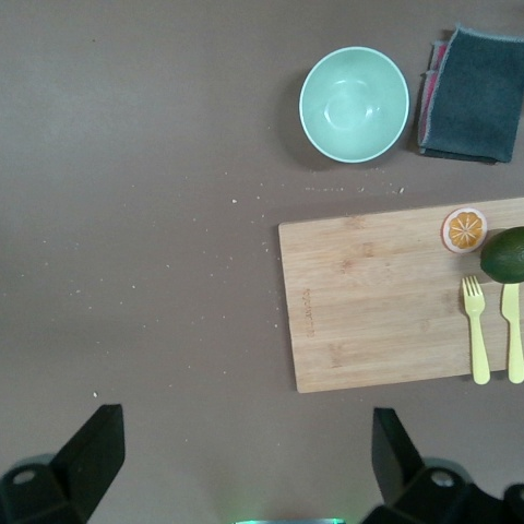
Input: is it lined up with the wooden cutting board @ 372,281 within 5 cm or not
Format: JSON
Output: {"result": false}
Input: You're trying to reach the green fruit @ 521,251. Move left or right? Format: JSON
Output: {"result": "right"}
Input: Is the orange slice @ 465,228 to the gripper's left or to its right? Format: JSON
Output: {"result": "right"}
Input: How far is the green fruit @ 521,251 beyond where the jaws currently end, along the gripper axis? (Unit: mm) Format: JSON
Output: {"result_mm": 321}
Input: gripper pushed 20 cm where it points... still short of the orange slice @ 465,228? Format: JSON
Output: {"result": true}
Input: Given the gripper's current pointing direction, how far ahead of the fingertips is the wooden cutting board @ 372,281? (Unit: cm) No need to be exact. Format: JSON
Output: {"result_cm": 38}
